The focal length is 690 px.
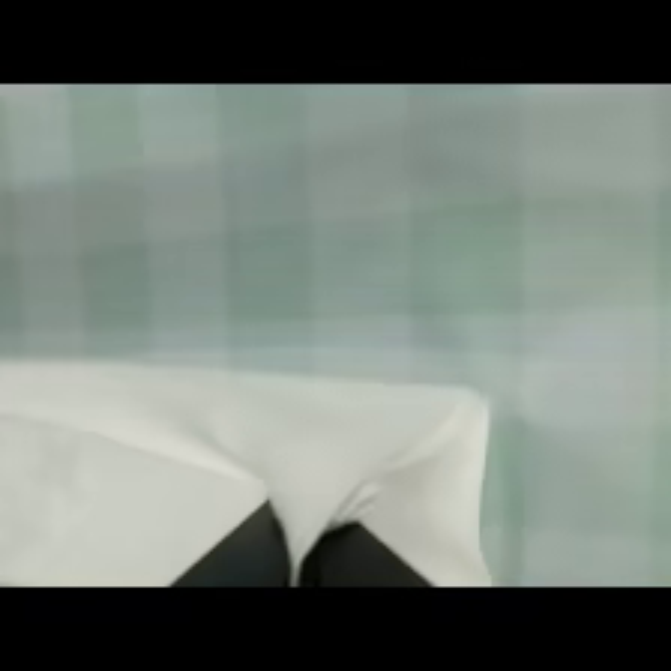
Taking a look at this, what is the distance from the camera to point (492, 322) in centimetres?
25.1

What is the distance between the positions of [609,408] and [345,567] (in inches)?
5.66

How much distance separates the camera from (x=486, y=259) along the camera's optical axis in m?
0.250

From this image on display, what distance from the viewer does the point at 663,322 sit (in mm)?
229

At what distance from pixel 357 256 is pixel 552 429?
98mm

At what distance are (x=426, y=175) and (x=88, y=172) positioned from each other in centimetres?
16.6

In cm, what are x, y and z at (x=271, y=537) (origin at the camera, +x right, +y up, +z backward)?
(-0.5, -3.7, -15.5)

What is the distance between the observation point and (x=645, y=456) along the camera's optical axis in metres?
0.237

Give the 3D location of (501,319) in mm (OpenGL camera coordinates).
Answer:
(76, 20, -249)

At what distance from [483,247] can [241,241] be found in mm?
103

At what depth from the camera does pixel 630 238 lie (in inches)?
9.07

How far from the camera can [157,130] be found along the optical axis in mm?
309

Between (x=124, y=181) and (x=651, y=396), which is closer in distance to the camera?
(x=651, y=396)

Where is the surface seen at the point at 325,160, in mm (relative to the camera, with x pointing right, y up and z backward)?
(13, 85, -275)

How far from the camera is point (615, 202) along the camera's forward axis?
23.1 cm

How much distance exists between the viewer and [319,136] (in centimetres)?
27.6

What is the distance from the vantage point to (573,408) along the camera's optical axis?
0.804ft

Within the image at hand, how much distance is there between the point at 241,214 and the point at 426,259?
8.4cm

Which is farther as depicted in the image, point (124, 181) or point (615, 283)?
point (124, 181)

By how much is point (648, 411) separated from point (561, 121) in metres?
0.104
